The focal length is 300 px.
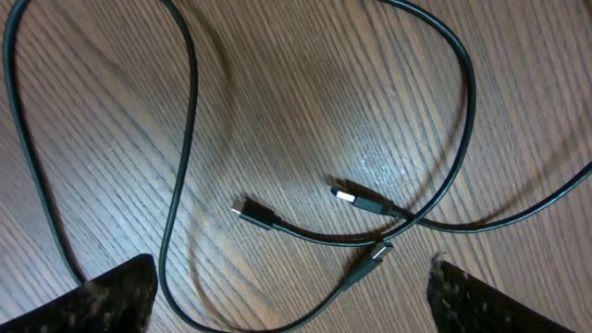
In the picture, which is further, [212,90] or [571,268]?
[571,268]

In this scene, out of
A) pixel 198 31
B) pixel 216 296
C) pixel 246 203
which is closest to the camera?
pixel 198 31

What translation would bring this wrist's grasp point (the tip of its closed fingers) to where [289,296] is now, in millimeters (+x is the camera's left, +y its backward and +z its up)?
(5, -127, -62)

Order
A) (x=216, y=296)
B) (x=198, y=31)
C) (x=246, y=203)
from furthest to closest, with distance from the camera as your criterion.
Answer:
(x=216, y=296) → (x=246, y=203) → (x=198, y=31)

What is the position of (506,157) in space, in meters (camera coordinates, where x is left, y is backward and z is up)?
(-0.139, -0.198, 0.006)

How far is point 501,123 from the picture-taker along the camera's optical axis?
192mm

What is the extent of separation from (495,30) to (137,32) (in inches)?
8.32

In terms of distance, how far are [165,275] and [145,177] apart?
0.241 ft

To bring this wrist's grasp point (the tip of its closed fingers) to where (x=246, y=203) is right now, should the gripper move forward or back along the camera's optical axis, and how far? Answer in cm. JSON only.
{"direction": "forward", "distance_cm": 10.5}

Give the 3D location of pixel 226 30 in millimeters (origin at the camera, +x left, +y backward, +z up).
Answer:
(41, -174, 80)

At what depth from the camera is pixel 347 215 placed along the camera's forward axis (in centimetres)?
20.6

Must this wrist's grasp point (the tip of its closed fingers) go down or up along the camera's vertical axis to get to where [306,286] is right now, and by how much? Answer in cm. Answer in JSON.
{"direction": "down", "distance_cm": 5.4}

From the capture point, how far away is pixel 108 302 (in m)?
0.072

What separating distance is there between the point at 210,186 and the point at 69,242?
109 mm

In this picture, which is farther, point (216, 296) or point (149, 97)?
point (216, 296)

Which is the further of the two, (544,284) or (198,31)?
(544,284)

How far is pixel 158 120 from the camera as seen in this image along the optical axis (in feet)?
0.612

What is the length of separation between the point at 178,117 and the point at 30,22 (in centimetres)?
9.5

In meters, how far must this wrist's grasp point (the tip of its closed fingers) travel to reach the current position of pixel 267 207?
0.110

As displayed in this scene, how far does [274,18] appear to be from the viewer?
0.568 ft

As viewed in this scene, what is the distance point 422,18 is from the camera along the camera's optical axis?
174mm

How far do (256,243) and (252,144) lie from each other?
70 mm

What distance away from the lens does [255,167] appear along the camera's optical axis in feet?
0.642

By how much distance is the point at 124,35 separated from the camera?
17.4 cm

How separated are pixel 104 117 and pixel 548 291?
338mm

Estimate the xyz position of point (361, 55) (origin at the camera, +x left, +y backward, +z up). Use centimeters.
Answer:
(-3.9, -18.0, 6.7)

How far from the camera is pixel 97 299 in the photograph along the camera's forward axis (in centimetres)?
6.8
